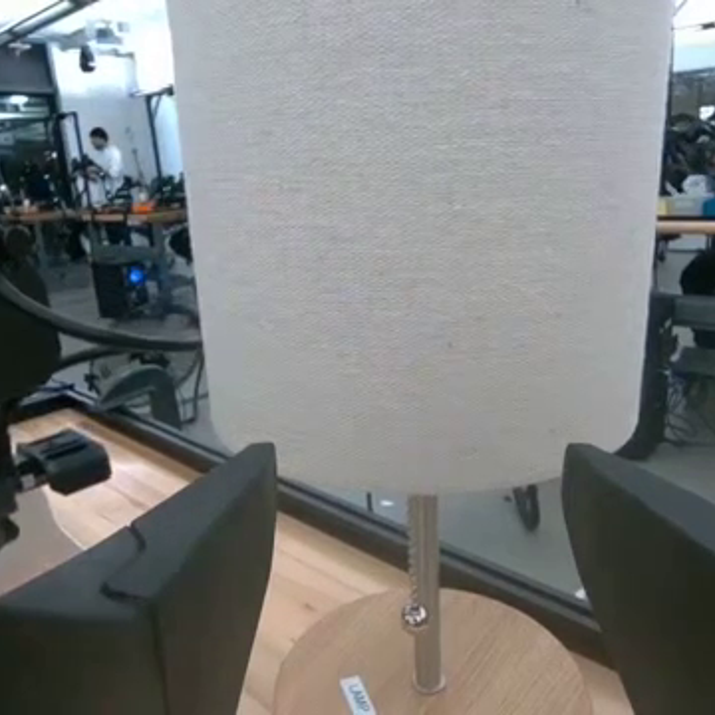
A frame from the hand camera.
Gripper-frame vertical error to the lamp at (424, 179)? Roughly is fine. 0.04 m up
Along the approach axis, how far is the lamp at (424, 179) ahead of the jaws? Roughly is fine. 0.08 m
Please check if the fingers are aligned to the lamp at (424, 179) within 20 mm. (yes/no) No
